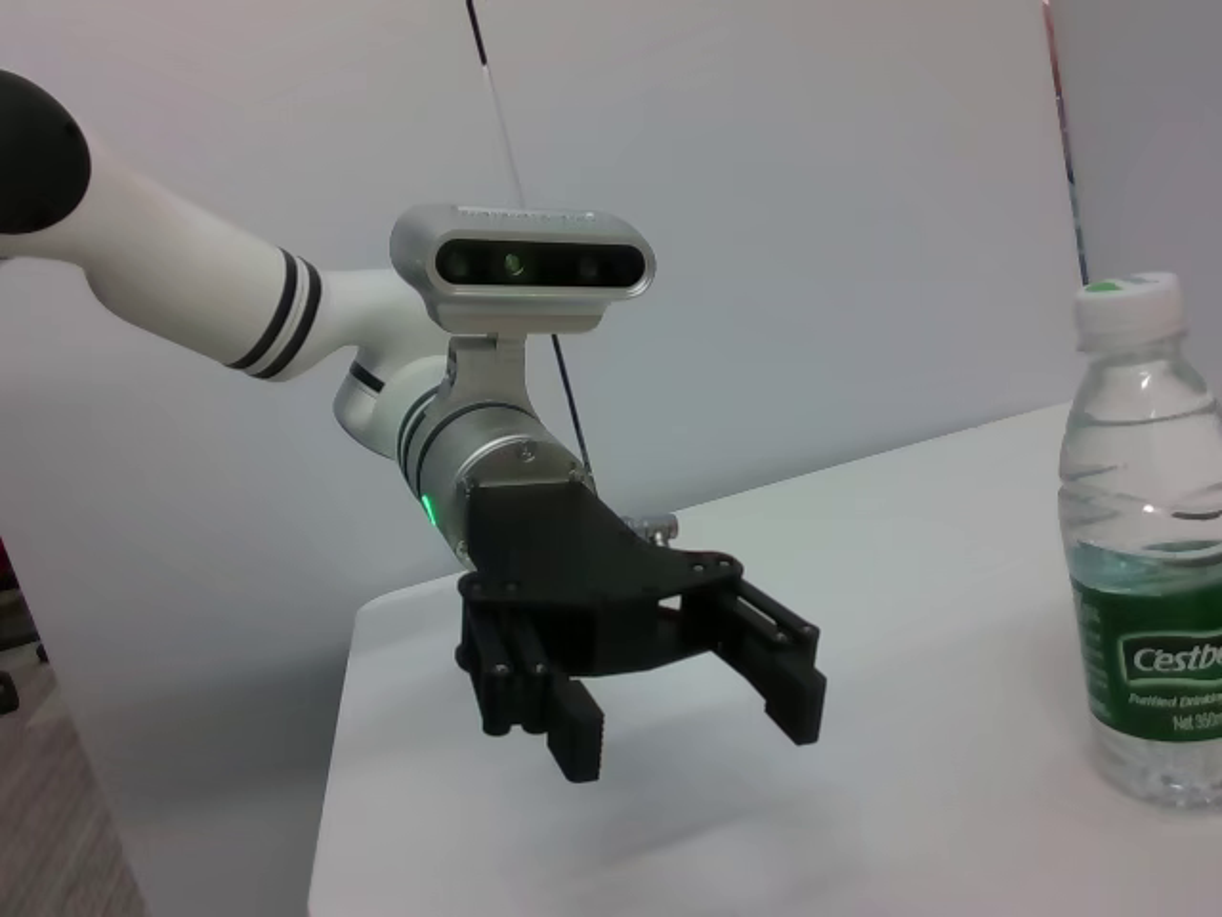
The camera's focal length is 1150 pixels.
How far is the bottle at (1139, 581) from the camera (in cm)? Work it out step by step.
True span ~ 18.0 cm
Edges: (1139, 274), (1139, 799)
Span in pixels = 799 - 274 = 525 px
Distance from the camera = focal length * true span / span in pixels = 1150 * 18.0 / 525 = 39.4 cm
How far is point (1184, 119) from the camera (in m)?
0.744
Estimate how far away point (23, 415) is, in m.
0.784
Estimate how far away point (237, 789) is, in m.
0.867
